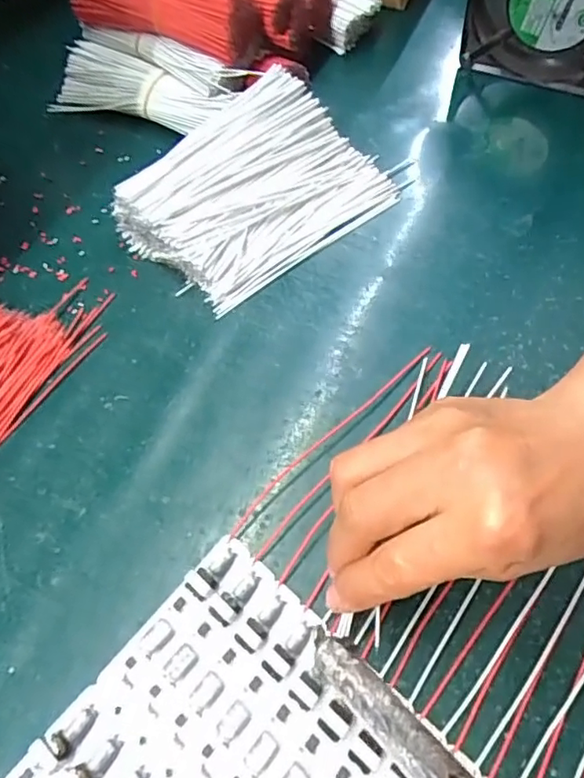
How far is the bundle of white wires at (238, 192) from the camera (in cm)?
35.6
